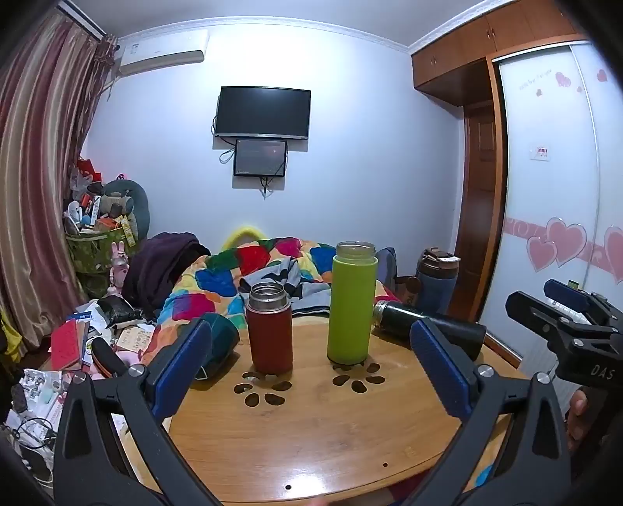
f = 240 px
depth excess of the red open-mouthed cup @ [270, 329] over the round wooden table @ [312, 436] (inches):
3
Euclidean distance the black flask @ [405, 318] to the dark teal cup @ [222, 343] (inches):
12
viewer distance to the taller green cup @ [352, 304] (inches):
12
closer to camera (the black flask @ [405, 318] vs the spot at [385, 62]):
black flask @ [405, 318]
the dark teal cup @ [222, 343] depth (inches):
12
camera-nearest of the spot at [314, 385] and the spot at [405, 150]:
spot at [314, 385]
